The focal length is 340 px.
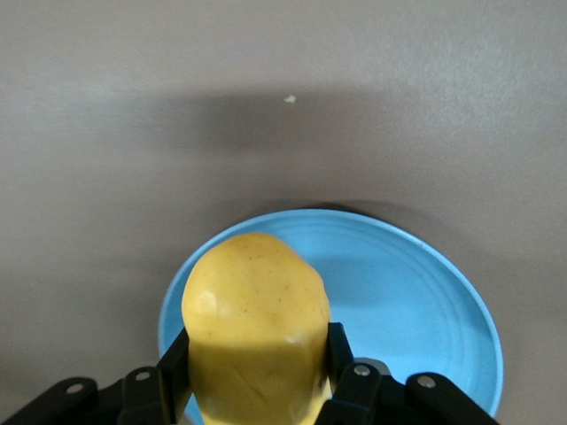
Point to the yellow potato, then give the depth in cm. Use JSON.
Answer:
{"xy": [255, 332], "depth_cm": 12.0}

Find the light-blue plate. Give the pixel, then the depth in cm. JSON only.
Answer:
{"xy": [416, 302], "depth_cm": 19.4}

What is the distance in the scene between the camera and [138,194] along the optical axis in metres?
0.217

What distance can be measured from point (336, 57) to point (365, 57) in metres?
0.014

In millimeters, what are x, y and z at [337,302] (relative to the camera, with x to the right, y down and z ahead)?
(31, 53, 206)

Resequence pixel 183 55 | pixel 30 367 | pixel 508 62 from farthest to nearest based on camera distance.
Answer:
pixel 30 367 > pixel 183 55 > pixel 508 62

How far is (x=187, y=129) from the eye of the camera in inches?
7.80

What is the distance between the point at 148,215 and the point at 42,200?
80 mm

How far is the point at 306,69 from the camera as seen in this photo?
0.580ft

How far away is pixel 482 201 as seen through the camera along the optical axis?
17.8 centimetres

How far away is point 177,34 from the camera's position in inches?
7.25

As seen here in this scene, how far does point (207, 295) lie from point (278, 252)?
1.25 inches

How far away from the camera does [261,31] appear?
17.6 centimetres

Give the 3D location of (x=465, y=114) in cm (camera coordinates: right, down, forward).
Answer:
(8.9, -4.9, 16.8)

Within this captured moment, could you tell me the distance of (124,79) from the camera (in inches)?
7.76

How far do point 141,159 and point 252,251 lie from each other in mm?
118

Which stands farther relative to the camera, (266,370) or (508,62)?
(508,62)

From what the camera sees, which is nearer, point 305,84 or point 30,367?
point 305,84

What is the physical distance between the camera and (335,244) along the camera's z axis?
7.60 inches
